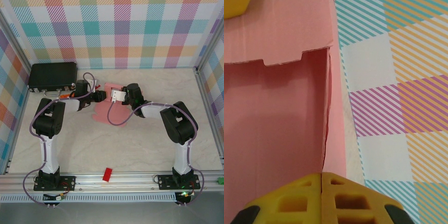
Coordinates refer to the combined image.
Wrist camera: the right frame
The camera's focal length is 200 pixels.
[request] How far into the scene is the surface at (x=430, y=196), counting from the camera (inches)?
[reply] 14 in.
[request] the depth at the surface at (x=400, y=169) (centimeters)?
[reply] 37 cm.
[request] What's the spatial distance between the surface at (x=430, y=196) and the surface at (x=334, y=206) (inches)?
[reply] 14 in.
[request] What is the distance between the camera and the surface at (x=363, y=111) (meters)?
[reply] 0.38 m.
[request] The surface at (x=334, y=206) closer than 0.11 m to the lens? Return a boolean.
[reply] True
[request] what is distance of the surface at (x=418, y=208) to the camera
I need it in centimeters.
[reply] 37 cm.
